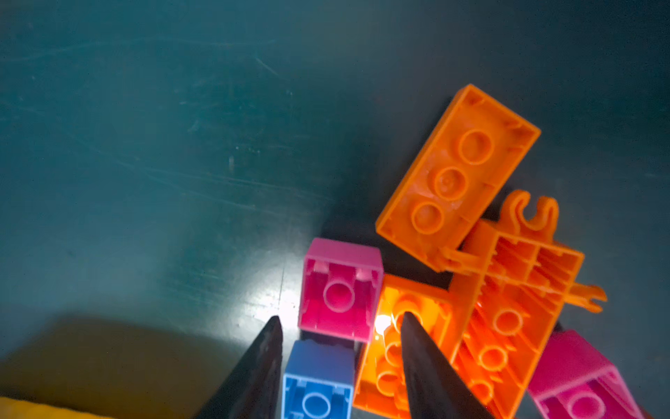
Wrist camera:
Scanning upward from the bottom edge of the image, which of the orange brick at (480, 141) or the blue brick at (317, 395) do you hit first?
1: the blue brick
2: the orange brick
1
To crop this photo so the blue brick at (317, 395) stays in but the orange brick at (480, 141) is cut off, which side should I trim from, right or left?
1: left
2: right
2
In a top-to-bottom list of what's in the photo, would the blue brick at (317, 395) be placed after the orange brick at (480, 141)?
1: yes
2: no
1
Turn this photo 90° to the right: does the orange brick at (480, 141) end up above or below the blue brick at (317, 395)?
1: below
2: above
1
